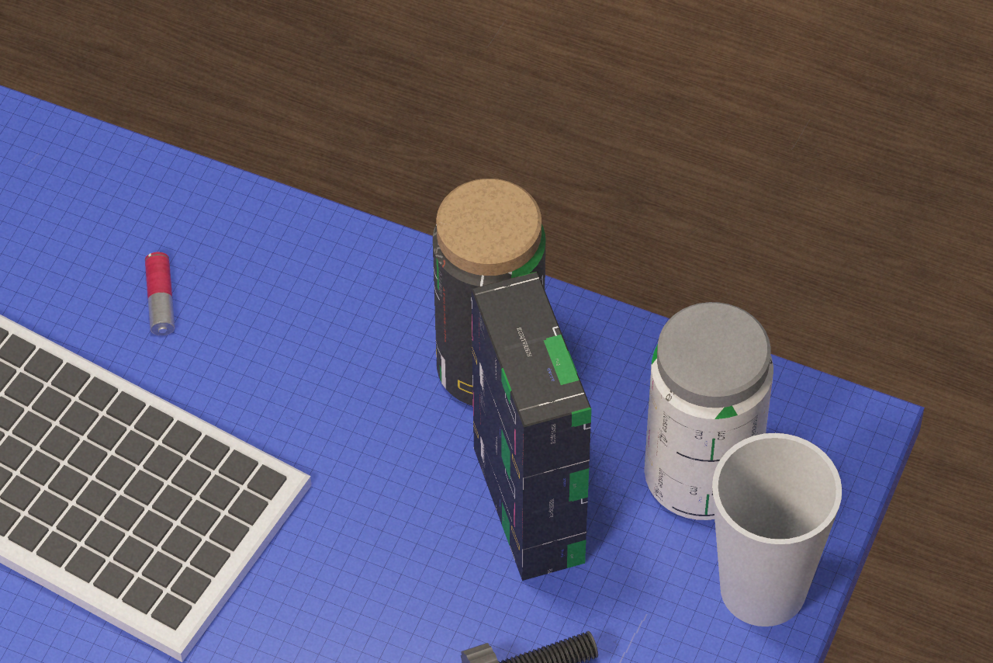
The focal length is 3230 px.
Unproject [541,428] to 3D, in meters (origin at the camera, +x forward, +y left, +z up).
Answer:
(1.655, -0.023, -0.049)

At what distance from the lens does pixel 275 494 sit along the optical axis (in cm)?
179.8

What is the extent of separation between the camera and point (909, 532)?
257.9 centimetres

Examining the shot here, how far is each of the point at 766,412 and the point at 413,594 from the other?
21.9cm

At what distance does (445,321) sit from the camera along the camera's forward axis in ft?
5.86

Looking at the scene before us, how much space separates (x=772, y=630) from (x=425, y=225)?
103.4 cm

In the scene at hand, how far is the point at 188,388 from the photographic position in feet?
6.08

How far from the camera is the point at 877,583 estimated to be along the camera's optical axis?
8.375 ft

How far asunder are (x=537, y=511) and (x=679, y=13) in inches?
47.93

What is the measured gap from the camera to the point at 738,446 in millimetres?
1705

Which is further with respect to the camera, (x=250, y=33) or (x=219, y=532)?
(x=250, y=33)

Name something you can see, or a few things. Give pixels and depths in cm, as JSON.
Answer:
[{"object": "battery", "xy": [159, 293], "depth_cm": 187.3}, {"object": "cup", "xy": [772, 506], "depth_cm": 175.5}]

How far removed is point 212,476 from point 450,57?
109.6cm

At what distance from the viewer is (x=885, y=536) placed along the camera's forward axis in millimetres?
2576

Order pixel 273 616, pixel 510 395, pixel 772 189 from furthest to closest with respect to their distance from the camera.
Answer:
pixel 772 189 > pixel 273 616 > pixel 510 395

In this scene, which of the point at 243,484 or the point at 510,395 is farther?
the point at 243,484

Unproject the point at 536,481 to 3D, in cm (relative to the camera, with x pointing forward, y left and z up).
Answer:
(169.8, -2.1, -7.9)

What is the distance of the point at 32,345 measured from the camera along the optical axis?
1.85 meters
